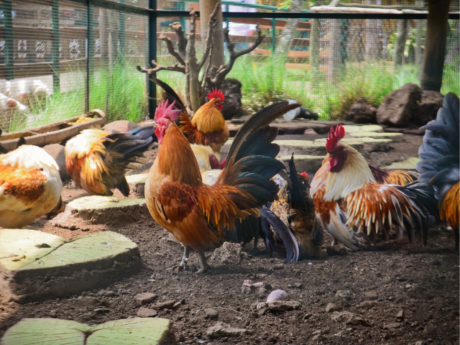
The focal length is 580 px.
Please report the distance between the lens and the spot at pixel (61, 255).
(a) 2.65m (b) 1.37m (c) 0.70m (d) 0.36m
b
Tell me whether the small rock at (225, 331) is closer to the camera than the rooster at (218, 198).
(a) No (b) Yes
b
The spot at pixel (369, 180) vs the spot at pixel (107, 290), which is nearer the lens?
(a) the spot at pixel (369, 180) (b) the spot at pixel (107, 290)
b
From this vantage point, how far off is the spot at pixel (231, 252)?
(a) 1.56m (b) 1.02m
a
